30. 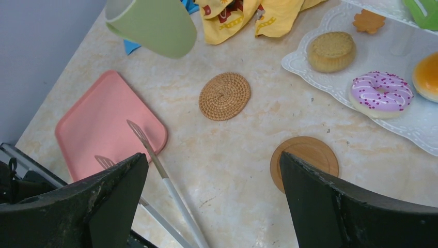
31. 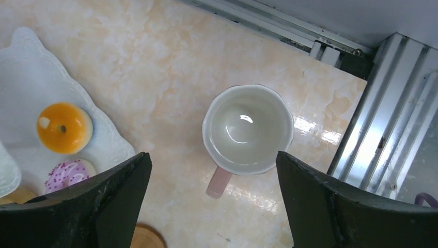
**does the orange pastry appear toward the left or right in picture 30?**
right

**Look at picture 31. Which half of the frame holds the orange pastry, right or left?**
left

